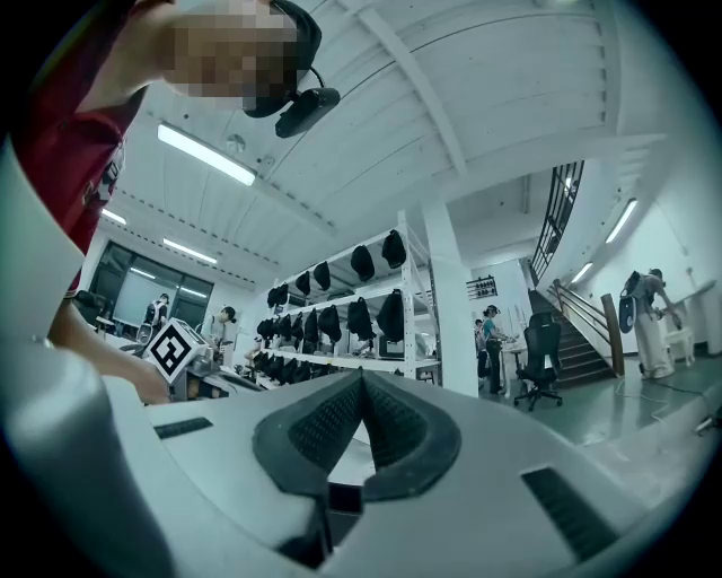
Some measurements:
Quick check: how far is the surface at [433, 295] from the surface at [254, 298]?
5.32 m

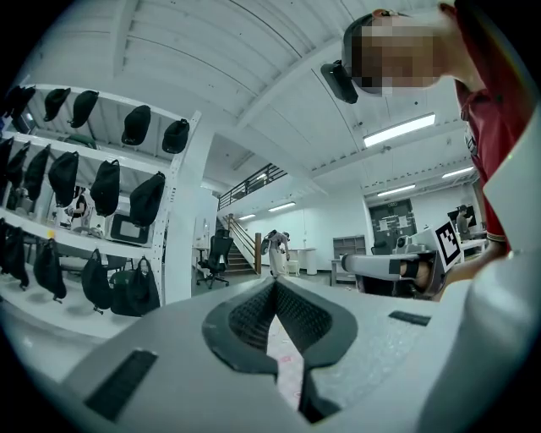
Quick check: how far is the surface at [374, 237] from the surface at [337, 235]?
2.84 m

